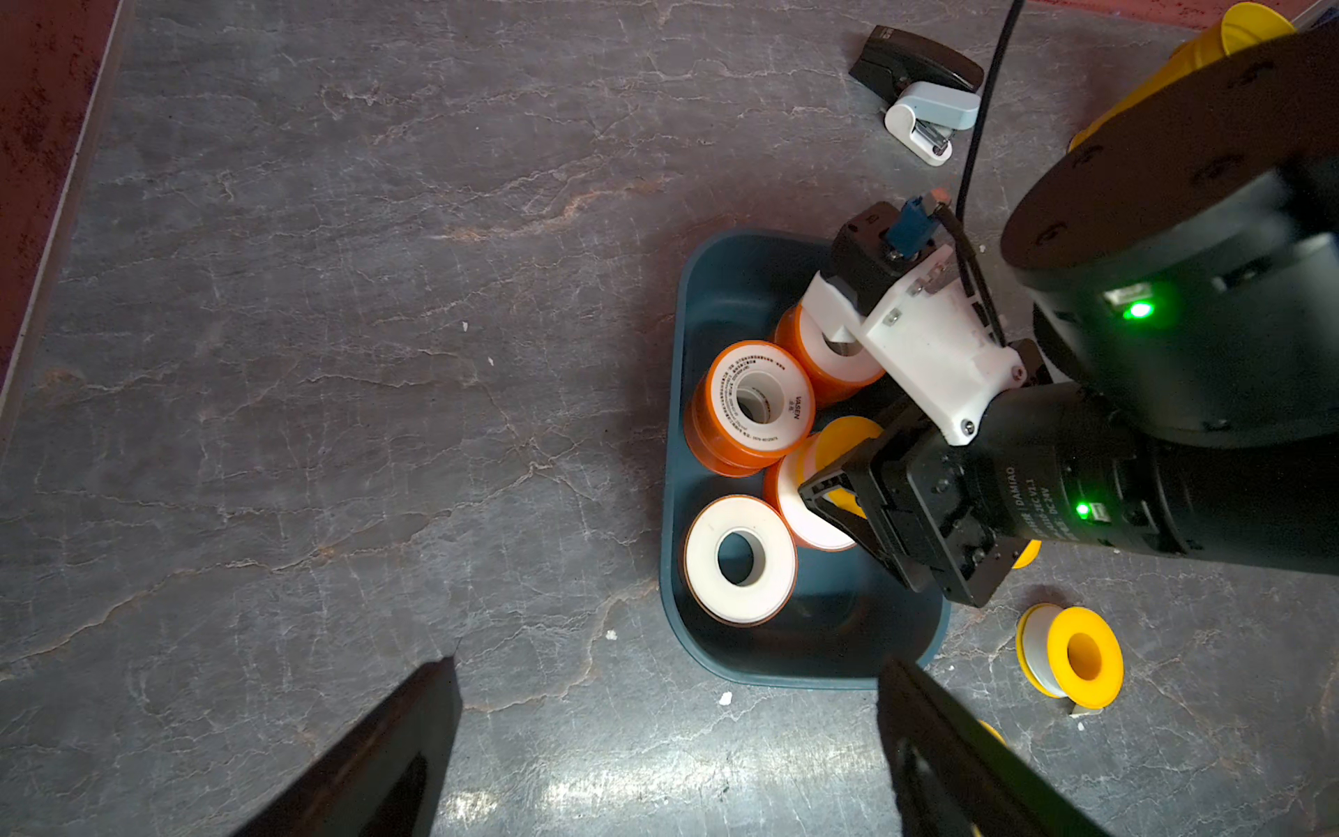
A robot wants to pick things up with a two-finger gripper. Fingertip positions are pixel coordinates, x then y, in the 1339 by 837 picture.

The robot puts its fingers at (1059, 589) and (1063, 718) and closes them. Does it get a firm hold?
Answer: Yes

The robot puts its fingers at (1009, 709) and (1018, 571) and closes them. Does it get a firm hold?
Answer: No

